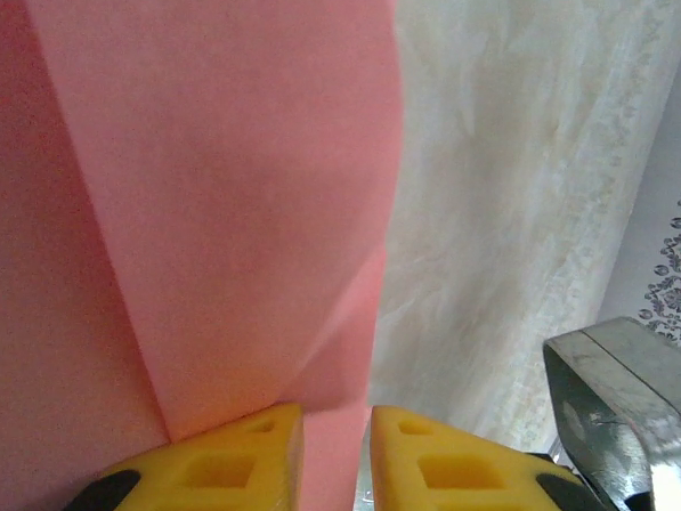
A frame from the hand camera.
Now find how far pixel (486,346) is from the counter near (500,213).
6.5 cm
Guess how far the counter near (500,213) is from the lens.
16.5 cm
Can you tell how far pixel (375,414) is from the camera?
8.4 cm
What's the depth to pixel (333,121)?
8.0 cm
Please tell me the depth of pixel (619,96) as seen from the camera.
27.5 cm
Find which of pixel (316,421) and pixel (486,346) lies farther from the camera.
pixel (486,346)
